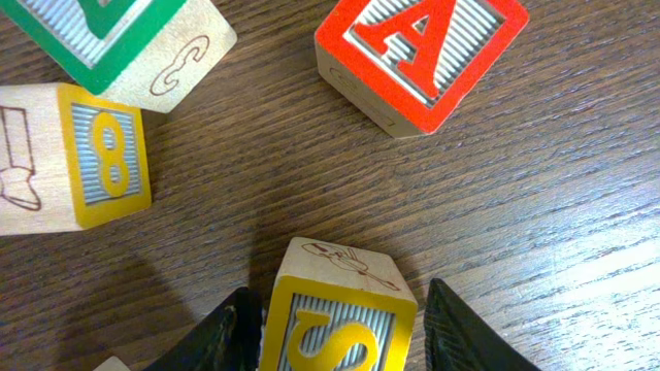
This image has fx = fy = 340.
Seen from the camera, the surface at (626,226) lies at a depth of 9.9 cm.
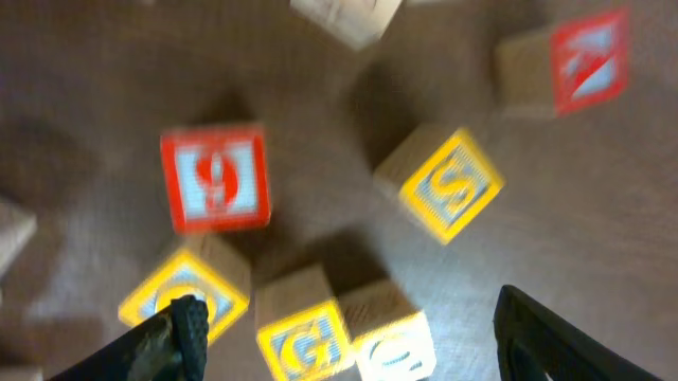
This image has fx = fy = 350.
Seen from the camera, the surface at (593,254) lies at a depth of 19.1 cm.
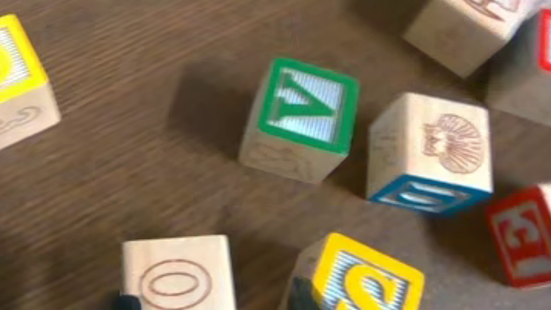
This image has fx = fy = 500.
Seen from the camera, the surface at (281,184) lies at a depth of 18.8 cm.
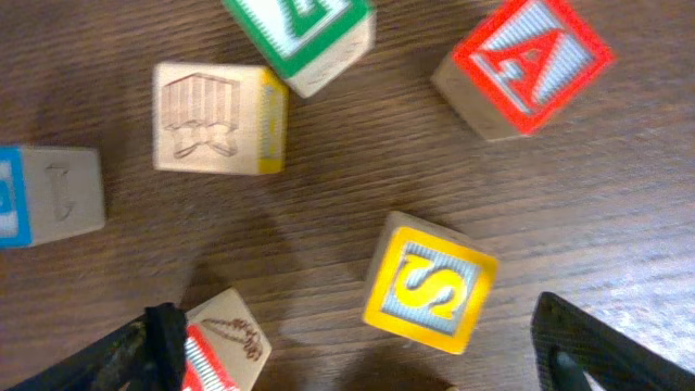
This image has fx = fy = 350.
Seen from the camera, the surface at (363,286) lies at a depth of 13.3 cm.
